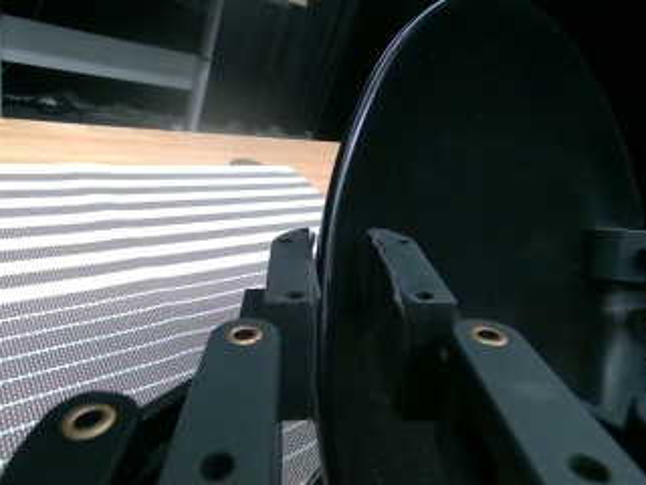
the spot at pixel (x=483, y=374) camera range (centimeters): 6.1
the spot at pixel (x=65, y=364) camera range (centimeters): 20.6
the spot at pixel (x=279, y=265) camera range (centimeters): 8.9
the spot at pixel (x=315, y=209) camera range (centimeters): 44.8
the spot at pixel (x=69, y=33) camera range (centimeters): 144.3
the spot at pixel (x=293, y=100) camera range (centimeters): 246.9
